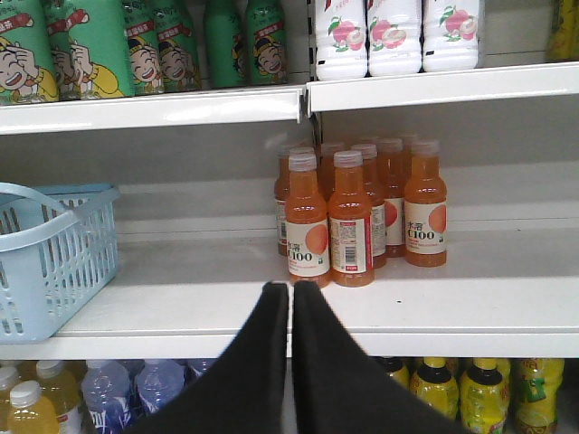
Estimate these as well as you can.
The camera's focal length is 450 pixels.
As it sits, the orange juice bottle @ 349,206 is 186 millimeters tall.
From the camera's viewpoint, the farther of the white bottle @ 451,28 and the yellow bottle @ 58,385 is the yellow bottle.
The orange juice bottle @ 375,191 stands 185 millimeters high.
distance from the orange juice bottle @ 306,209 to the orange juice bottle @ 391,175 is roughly 173 millimeters
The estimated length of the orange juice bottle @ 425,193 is 194 millimeters.
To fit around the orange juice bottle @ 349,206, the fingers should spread 56 millimeters.
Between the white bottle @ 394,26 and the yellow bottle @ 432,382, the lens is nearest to the white bottle.
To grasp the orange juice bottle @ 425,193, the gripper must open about 59 millimeters.
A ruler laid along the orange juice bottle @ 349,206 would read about 194 millimeters.
